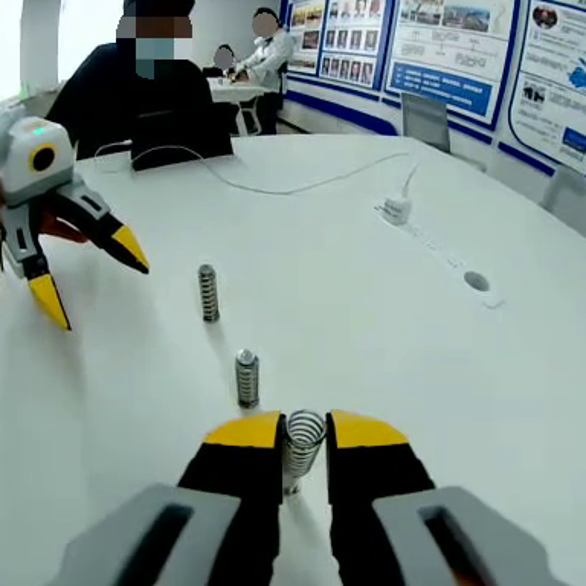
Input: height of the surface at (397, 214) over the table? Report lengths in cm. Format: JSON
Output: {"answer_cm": 2.3}
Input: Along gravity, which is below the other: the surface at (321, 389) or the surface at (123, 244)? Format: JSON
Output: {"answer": "surface at (321, 389)"}
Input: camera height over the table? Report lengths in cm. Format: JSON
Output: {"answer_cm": 22.0}
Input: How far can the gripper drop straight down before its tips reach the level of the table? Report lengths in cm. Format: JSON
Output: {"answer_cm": 9.9}
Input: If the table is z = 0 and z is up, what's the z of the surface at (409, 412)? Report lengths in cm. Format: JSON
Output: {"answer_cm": 0.0}
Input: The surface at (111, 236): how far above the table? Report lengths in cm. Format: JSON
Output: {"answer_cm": 7.6}
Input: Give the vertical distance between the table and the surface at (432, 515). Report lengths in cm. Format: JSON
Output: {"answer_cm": 15.3}
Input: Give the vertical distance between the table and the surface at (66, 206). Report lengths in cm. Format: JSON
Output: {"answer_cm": 10.1}
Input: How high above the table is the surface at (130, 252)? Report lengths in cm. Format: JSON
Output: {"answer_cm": 6.3}
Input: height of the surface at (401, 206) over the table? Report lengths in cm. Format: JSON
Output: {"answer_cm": 3.5}
